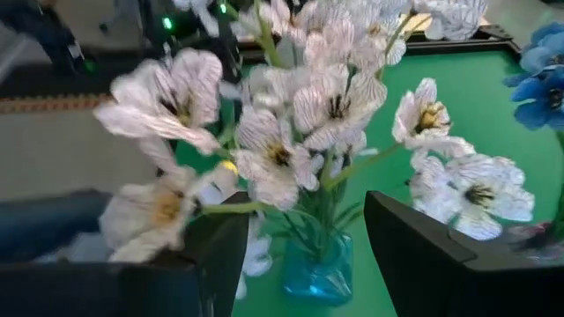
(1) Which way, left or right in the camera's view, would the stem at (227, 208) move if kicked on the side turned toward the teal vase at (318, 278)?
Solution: left
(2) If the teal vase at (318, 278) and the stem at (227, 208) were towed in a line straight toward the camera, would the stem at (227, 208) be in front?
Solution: yes
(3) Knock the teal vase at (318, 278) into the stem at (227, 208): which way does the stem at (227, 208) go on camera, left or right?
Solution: left
